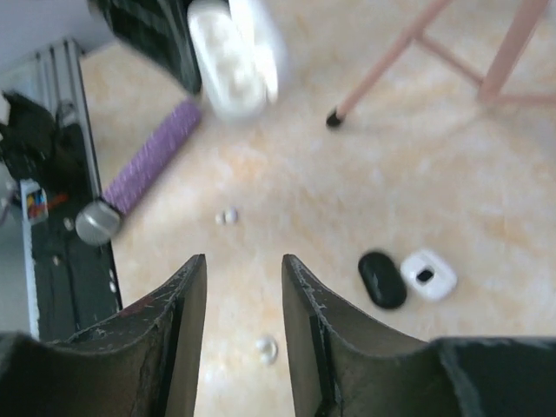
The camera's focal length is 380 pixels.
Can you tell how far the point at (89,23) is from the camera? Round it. It's 27 inches away.
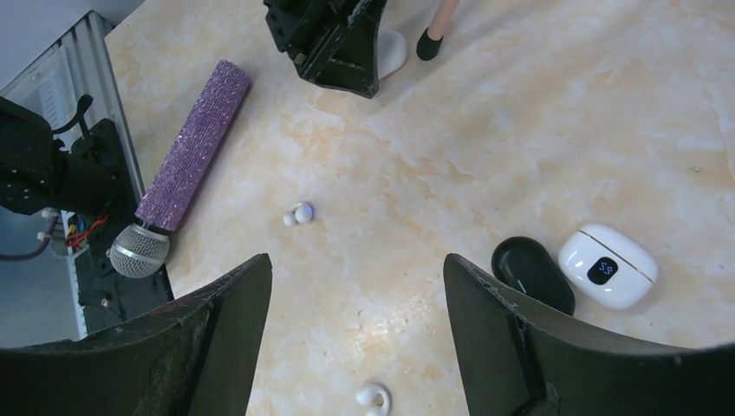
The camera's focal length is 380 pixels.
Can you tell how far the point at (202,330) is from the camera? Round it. It's 3 inches away.
